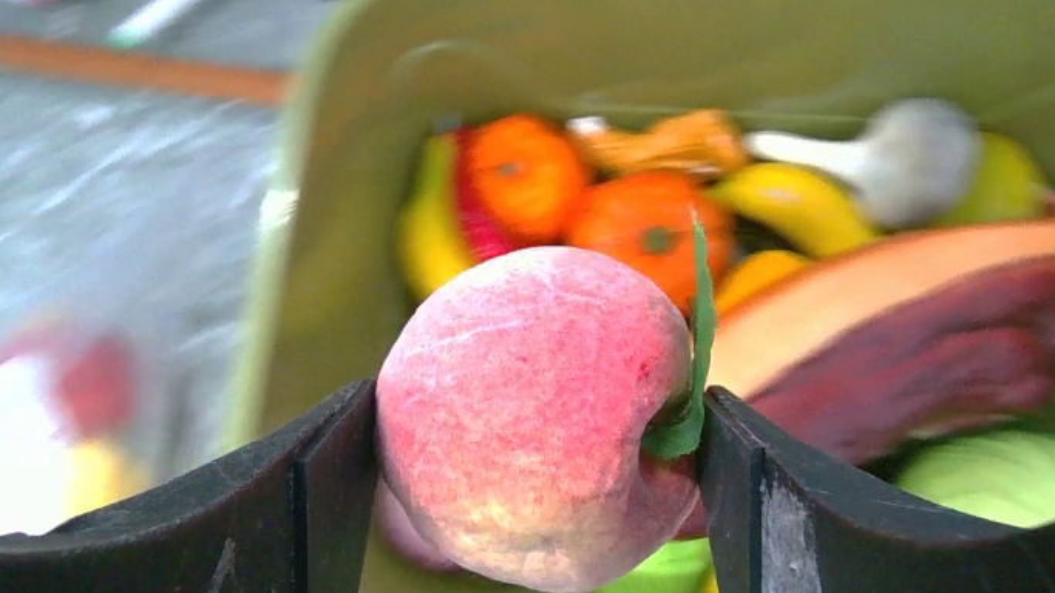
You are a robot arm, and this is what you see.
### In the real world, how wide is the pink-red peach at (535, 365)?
0.051 m

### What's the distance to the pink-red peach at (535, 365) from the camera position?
0.116 m

